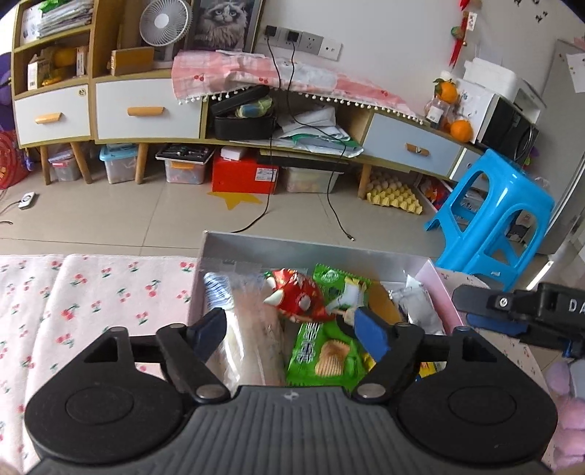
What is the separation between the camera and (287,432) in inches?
1.83

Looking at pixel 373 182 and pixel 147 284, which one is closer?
pixel 147 284

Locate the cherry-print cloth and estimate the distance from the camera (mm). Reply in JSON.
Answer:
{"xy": [91, 292], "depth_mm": 201}

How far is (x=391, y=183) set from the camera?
1.19 m

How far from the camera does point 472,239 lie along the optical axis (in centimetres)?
74.8

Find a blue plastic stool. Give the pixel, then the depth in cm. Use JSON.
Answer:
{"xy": [493, 212], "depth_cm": 67.4}

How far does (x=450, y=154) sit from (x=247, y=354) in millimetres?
1144

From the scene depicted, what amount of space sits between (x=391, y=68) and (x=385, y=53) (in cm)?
7.6

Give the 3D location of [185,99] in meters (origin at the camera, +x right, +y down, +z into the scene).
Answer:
(-0.306, -0.433, 0.668)

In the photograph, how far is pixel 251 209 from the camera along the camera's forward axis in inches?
35.00

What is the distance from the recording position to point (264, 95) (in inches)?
28.07

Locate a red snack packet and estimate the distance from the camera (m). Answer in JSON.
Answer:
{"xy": [298, 296], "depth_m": 0.185}

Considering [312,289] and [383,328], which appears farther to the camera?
[312,289]

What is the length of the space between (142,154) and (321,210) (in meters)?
0.67

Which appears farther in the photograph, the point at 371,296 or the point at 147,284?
the point at 371,296

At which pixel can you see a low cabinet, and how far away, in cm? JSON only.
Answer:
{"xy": [146, 109], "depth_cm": 65.5}

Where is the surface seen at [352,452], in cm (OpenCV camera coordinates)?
(1.2, 3.9, 4.0)

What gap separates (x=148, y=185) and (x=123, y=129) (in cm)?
23.9

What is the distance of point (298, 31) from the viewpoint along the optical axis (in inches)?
30.47

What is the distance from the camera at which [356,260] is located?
0.904 feet

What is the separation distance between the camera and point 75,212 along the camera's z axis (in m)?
0.70

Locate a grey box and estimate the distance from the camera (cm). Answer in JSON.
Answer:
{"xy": [299, 247], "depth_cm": 25.6}

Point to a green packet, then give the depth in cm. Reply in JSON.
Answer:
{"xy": [321, 354], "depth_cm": 18.0}
